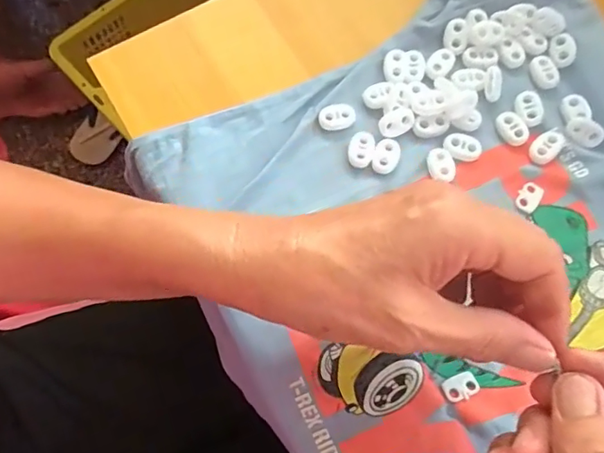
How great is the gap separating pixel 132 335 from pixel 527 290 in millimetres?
291

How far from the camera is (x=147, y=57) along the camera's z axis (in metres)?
0.337

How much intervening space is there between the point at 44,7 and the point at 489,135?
0.986 m

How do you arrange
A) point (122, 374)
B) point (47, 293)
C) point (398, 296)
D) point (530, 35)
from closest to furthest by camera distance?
point (398, 296)
point (47, 293)
point (530, 35)
point (122, 374)

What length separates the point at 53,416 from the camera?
35.5 centimetres

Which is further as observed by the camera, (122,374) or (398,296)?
(122,374)

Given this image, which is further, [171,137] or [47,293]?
[171,137]

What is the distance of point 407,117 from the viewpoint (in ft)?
1.038

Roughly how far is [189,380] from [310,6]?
0.291m

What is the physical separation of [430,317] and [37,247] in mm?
174

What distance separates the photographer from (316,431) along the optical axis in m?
0.263

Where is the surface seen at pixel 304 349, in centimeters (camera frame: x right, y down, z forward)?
(0.1, 6.7, 27.4)

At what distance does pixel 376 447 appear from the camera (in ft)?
0.859

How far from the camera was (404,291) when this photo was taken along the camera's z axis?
0.619ft

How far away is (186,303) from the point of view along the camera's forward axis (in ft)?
1.306

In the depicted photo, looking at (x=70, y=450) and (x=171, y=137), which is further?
(x=70, y=450)

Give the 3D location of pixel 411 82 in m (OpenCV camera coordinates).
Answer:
(0.069, -0.090, 0.326)

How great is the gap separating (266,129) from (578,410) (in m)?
0.219

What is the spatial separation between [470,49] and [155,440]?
35.7 centimetres

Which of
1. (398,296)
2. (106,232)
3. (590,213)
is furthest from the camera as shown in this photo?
(590,213)

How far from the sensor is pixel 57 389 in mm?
359

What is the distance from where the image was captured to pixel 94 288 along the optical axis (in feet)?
0.799

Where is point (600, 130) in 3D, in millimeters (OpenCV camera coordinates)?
(179, -58, 316)
